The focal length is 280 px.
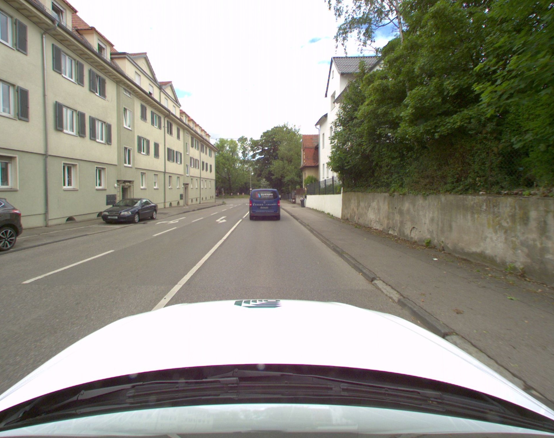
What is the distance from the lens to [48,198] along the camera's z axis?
12737 mm

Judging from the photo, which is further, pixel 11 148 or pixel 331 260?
pixel 11 148

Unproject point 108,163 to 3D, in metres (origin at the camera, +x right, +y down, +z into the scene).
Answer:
(-11.36, -3.63, 17.71)

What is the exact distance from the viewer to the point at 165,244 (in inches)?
343

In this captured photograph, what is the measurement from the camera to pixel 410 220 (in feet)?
29.3

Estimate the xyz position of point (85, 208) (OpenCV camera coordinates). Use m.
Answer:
(-11.31, -0.60, 15.60)

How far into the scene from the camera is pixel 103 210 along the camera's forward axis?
17.6 m

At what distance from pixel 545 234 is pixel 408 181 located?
14.5 feet

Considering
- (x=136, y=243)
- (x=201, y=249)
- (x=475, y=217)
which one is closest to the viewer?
(x=475, y=217)

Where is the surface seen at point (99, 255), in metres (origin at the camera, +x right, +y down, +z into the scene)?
(-4.66, 0.95, 7.08)

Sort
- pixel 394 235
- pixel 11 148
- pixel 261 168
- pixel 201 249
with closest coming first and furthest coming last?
pixel 201 249 < pixel 394 235 < pixel 11 148 < pixel 261 168

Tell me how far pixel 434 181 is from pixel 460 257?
83.9 inches

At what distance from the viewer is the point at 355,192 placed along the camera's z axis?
14.0 m

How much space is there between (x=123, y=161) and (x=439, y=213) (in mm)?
19981

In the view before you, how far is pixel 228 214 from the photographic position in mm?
22646

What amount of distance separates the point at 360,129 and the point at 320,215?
8.55m

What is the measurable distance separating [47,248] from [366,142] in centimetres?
1149

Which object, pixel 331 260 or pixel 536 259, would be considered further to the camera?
pixel 331 260

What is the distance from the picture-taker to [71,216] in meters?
14.5

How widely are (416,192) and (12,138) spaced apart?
1537cm

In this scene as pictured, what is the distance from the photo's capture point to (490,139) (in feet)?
21.6

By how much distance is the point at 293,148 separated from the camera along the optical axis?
166 ft

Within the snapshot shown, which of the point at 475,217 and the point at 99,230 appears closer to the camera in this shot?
the point at 475,217
